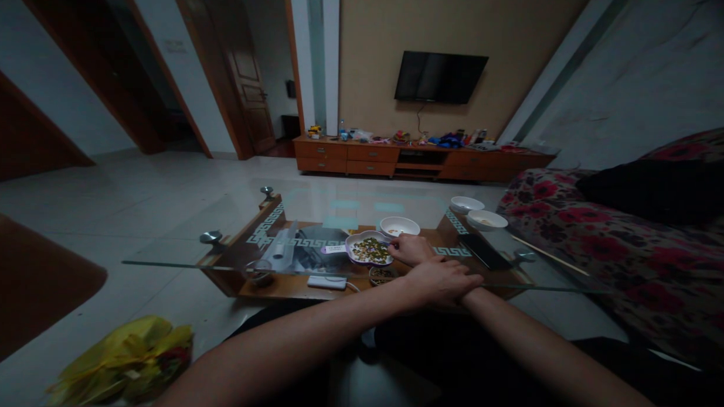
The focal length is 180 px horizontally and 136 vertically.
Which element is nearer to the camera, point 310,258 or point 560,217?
point 310,258

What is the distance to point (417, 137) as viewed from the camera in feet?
6.735

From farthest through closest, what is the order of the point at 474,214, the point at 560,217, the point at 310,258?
the point at 560,217, the point at 310,258, the point at 474,214

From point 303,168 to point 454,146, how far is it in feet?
5.287

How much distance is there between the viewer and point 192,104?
1912 millimetres

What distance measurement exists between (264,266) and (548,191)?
4.992ft

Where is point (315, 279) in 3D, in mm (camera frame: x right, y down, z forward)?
(-191, 410, 729)

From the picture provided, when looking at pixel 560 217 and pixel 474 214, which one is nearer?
pixel 474 214

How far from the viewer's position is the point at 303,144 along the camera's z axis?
1.797 metres

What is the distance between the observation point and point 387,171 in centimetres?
200.5

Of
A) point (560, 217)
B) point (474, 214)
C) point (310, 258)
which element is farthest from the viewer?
point (560, 217)

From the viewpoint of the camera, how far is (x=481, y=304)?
299 mm

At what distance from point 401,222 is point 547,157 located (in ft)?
7.885

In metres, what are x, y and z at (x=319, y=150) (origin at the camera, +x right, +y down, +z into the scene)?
(-0.429, -0.697, 1.808)

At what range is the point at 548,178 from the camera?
111.9cm

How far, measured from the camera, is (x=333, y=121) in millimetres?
1960

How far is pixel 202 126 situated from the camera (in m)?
2.079

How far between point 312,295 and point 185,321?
49.6cm

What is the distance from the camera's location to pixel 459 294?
0.308 m

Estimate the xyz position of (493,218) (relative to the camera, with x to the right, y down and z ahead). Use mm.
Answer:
(474, 73, 682)

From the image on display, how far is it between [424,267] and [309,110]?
7.294ft

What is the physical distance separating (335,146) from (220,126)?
1.475m
